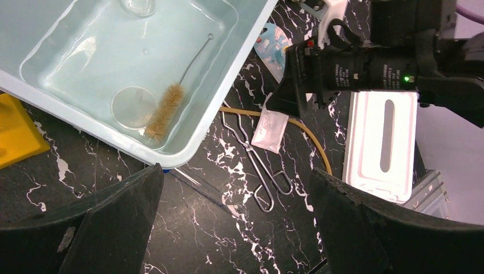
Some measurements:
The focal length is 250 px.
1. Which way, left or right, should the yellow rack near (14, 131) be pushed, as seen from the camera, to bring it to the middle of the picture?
right
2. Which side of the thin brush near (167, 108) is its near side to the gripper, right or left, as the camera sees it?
right
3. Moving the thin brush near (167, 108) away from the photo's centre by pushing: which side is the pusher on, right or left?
right
